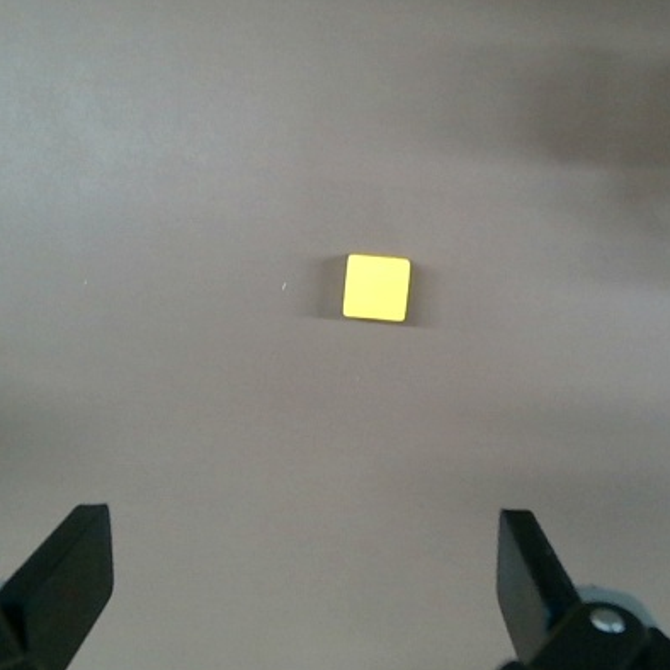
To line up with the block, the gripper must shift right.
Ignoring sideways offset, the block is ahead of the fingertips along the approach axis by 0.365 meters.
